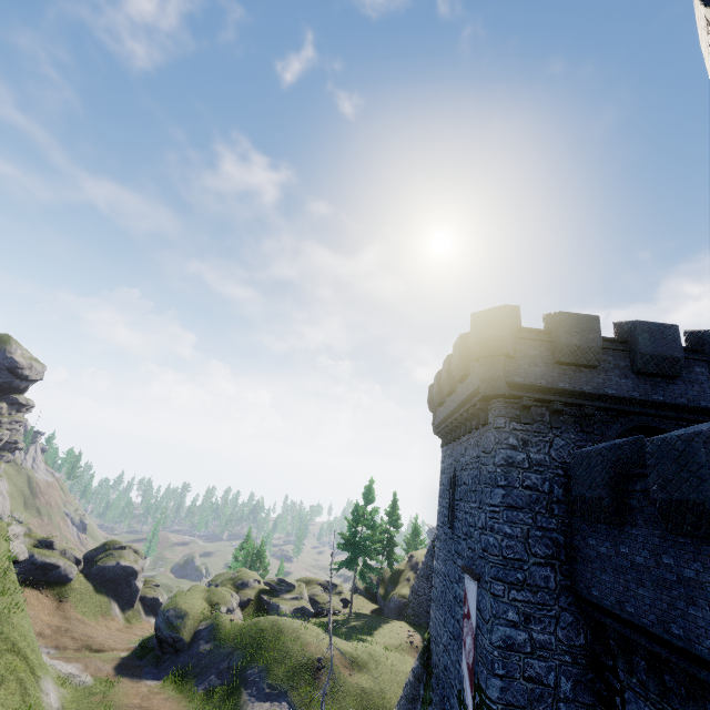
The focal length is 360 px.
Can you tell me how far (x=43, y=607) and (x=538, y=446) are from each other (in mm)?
39244

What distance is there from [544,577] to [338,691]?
49.7 feet

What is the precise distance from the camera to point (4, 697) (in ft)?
44.1

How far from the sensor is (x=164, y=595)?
138 ft

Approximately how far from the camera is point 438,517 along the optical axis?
19391 millimetres

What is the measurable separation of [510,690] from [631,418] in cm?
890

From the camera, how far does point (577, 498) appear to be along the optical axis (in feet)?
32.2

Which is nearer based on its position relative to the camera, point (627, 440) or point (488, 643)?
point (627, 440)

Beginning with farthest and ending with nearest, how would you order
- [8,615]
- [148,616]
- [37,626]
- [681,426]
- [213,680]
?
[148,616] → [37,626] → [213,680] → [8,615] → [681,426]

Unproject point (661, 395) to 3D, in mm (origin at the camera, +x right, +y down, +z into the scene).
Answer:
(10146, 1339, 11742)

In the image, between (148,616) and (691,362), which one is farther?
(148,616)

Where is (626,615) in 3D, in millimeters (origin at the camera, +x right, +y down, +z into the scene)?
(6184, 5931, 8094)

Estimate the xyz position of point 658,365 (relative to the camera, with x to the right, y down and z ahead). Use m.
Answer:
(10.02, 0.35, 11.72)

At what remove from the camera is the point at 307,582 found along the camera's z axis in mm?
41625

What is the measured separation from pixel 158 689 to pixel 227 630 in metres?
4.17

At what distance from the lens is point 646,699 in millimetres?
7906

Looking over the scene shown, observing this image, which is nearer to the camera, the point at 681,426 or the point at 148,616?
the point at 681,426

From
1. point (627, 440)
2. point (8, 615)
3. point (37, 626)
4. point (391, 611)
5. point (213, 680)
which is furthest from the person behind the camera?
point (391, 611)

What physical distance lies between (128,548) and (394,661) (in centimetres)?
3235

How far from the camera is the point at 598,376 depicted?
39.5 ft

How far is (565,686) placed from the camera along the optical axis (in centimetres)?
960

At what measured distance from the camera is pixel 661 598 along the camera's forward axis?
23.8 feet

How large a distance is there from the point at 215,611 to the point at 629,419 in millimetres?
28341
